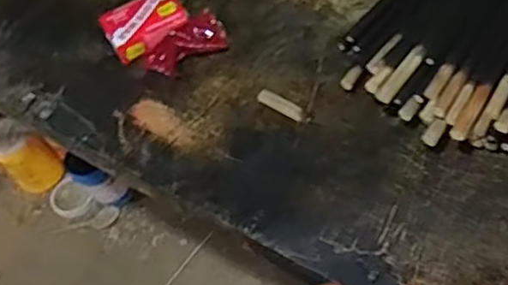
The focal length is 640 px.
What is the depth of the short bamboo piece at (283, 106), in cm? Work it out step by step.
Endpoints: (258, 94), (304, 117)
Actual span: about 5.6 cm
Span in pixels = sqrt((304 - 258)^2 + (117 - 94)^2) = 51 px
Depth = focal length * actual span / span in pixels = 640 * 5.6 / 51 = 70.3 cm
